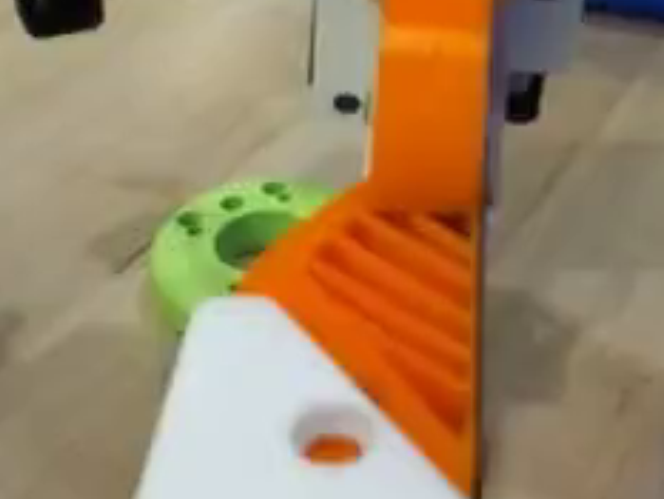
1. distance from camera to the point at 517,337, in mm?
401 millimeters
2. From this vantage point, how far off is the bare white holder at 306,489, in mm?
126 millimeters
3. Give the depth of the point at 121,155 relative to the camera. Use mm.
518 millimeters
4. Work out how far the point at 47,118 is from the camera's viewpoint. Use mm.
548 millimeters
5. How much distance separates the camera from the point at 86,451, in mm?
376 millimeters
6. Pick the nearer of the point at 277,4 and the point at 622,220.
the point at 622,220
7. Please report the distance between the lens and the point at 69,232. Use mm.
472 millimeters
